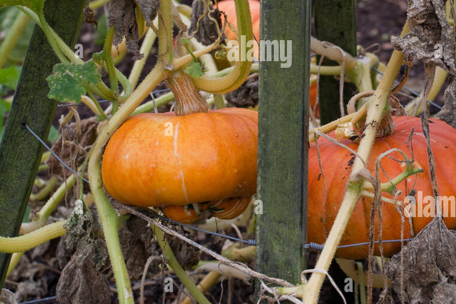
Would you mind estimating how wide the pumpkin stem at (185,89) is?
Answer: Around 0.03 m, I'd say.
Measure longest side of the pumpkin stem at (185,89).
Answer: Roughly 0.10 m.
